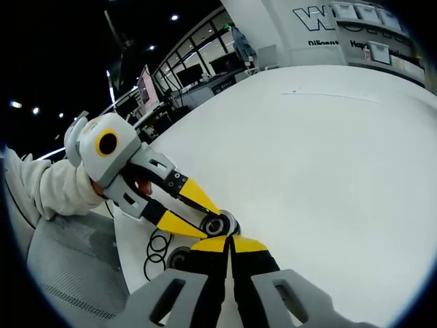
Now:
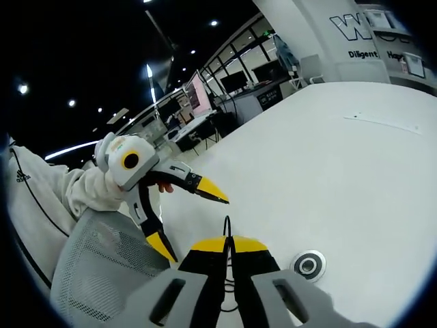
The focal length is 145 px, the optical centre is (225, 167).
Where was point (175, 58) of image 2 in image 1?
[125, 56]
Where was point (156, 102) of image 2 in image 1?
[114, 101]
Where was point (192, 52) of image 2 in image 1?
[151, 48]
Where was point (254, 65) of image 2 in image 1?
[212, 58]
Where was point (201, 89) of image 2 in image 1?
[150, 83]
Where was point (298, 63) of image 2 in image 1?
[255, 53]
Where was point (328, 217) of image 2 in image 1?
[246, 179]
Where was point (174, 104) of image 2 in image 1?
[132, 103]
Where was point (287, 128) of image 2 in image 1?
[225, 110]
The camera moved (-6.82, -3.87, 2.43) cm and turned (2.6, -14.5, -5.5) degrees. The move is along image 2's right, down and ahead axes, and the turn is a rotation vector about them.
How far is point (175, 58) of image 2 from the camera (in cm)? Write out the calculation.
In image 1: (125, 56)
Lens distortion: too large to triangulate
Depth: about 43.6 cm
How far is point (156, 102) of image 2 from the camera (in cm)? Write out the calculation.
In image 1: (114, 101)
Lens distortion: too large to triangulate
Depth: about 463.9 cm
